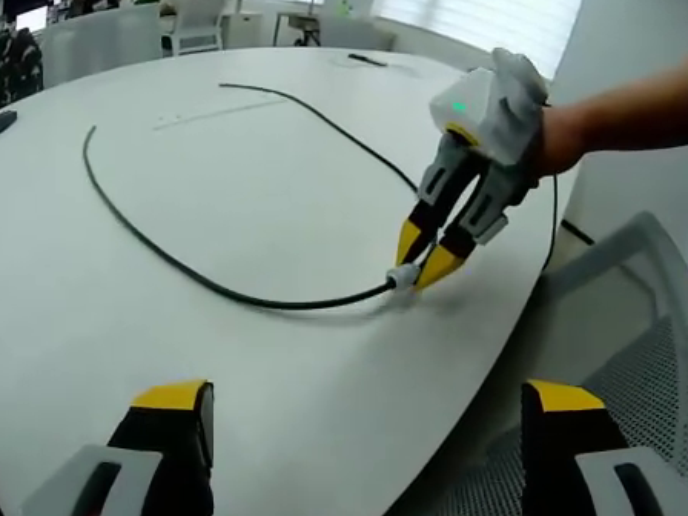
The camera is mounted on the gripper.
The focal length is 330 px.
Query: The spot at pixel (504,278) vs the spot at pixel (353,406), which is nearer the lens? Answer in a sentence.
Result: Of the spot at pixel (504,278) and the spot at pixel (353,406), nearest the camera position is the spot at pixel (353,406).
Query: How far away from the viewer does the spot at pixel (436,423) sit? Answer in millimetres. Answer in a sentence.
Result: The distance from the camera to the spot at pixel (436,423) comes out to 216 millimetres.
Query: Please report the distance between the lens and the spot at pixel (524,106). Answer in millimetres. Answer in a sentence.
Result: The depth of the spot at pixel (524,106) is 167 millimetres.
